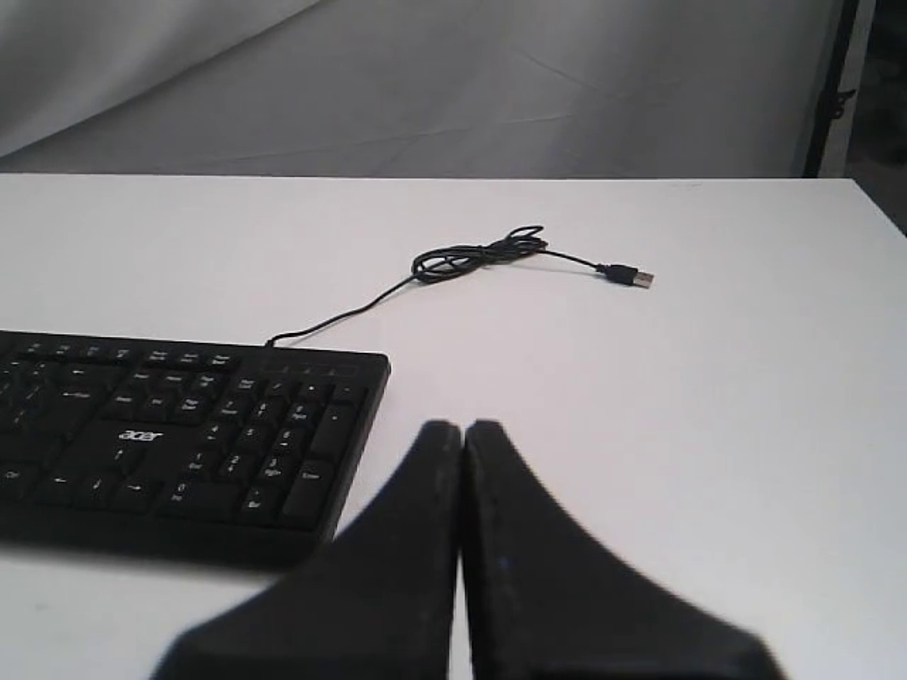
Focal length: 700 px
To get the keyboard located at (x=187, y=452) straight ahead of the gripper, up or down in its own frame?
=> down
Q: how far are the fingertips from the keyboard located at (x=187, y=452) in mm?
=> 269
